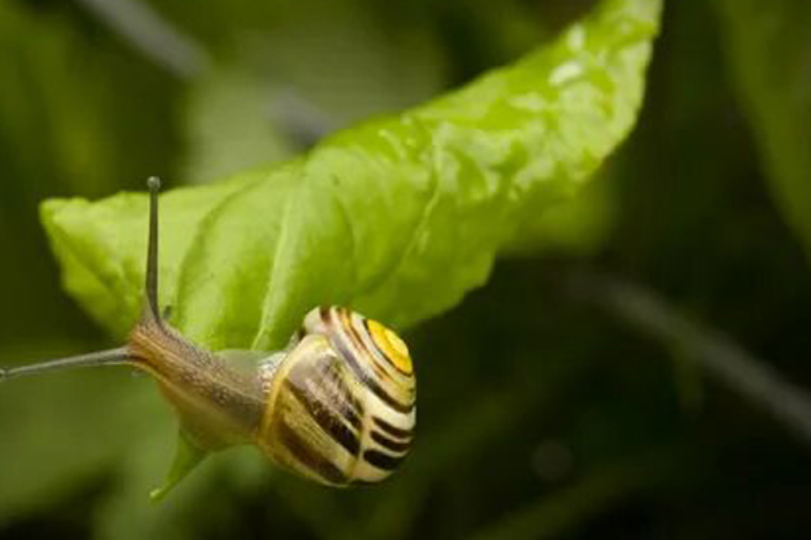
Quick one: is the striped shell near (x=341, y=401) under 3 cm wide? yes
Quick one: depth of the striped shell near (x=341, y=401)? roughly 28.2 cm
